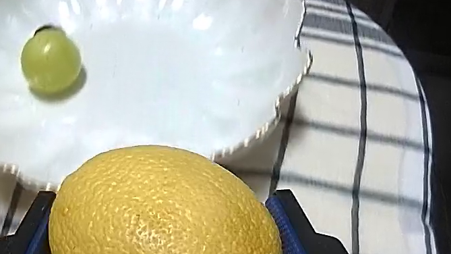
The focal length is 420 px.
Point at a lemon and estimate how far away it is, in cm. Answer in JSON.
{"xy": [165, 252], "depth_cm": 8.0}
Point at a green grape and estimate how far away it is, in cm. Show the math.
Location: (52, 65)
Edges: (28, 39), (71, 86)
Span in pixels = √((71 - 28)² + (86 - 39)²) = 64 px
True span ≈ 4.9 cm
Depth = focal length · true span / span in pixels = 420 · 4.9 / 64 = 32.2 cm
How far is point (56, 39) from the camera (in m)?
0.313
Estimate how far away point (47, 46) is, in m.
0.308
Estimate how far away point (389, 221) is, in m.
0.257
